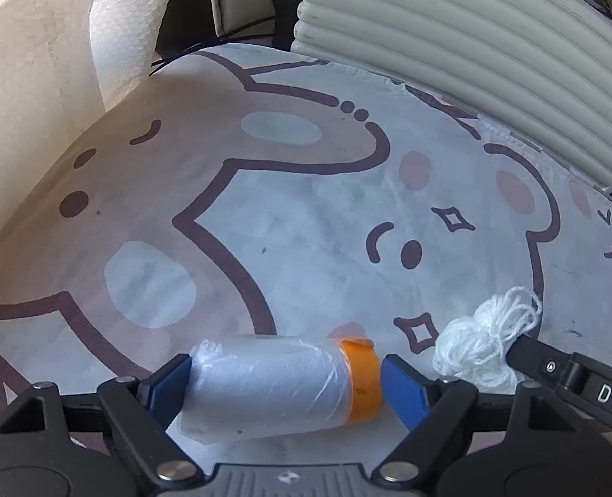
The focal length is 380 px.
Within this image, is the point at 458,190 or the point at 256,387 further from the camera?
the point at 458,190

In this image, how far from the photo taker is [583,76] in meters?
0.234

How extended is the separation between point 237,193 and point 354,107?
0.408ft

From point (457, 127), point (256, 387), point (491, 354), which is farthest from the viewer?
point (457, 127)

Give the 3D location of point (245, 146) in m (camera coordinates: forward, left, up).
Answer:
(0.246, 0.039, 0.068)

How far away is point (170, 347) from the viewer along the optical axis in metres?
0.167

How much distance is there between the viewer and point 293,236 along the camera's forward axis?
21.0 centimetres

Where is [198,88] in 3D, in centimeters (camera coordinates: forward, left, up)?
(27.9, 8.4, 12.9)

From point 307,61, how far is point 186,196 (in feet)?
0.587

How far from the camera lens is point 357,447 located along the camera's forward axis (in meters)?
0.151

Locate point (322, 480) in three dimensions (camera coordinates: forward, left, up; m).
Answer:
(0.058, -0.003, -0.040)

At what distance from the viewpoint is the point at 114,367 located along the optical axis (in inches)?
6.23

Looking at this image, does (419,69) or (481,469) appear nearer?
(481,469)

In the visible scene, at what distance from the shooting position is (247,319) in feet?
0.591

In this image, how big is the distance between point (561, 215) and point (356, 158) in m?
0.176

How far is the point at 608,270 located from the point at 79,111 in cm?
43.0

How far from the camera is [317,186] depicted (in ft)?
0.765

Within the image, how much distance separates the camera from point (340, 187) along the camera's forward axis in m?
0.236

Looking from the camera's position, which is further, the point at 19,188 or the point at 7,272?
the point at 19,188

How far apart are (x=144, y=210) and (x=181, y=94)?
0.120 metres

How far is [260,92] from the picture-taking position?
11.05 inches

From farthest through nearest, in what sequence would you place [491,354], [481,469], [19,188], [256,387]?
[19,188], [491,354], [256,387], [481,469]

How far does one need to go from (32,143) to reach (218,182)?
13.4cm
